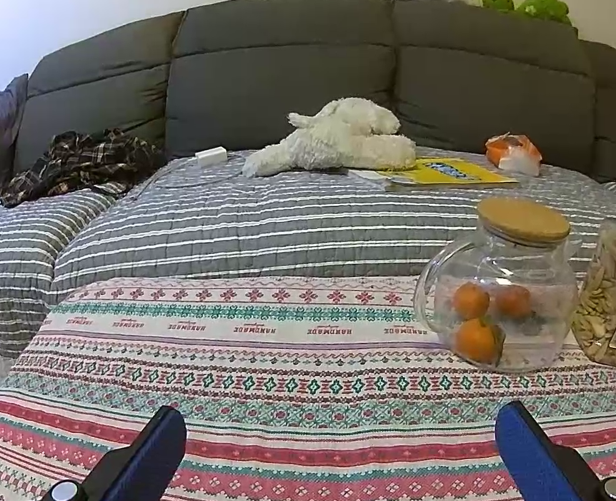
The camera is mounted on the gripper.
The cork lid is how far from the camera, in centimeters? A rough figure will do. 27 cm
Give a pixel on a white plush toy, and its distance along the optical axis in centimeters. (337,142), 60 cm
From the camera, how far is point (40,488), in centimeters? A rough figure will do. 19 cm
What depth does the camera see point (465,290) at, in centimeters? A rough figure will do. 30 cm
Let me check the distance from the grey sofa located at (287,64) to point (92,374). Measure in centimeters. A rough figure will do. 80 cm
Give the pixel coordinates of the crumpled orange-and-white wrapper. (515,151)
